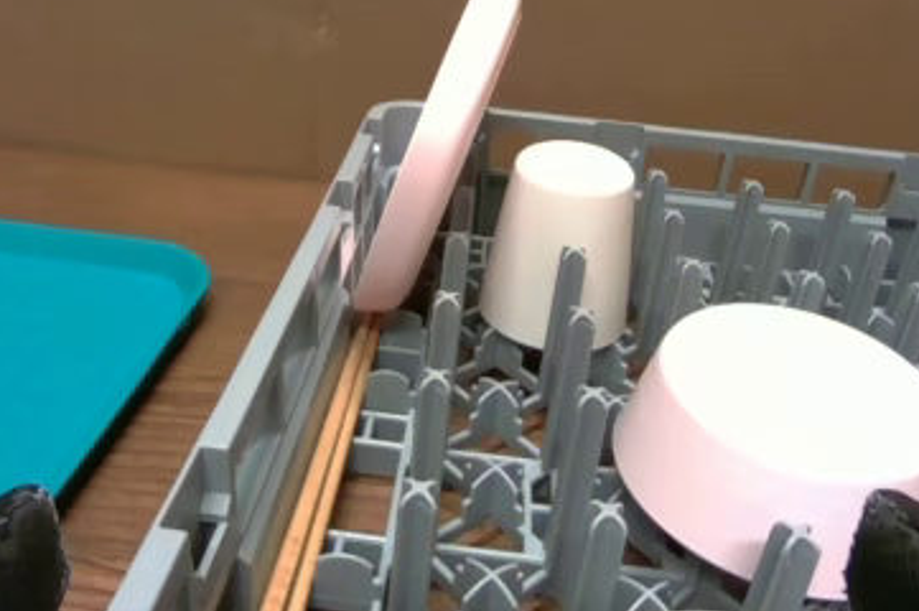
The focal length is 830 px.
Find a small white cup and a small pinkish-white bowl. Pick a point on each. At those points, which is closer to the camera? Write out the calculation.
Small white cup: pixel (571, 192), depth ≈ 37.0 cm
Small pinkish-white bowl: pixel (780, 421), depth ≈ 26.5 cm
Comparison: 26.5 < 37.0
Closer to the camera: small pinkish-white bowl
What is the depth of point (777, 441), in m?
0.257
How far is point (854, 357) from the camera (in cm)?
30.0
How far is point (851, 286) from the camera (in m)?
0.491
